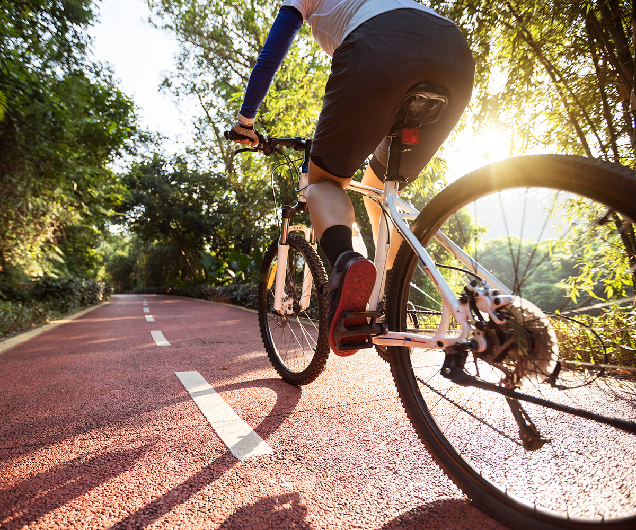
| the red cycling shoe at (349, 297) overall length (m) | 0.26 |
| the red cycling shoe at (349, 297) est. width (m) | 0.11 |
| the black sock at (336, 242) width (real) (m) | 0.09 |
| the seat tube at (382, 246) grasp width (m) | 0.04 |
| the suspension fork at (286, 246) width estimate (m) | 0.15 |
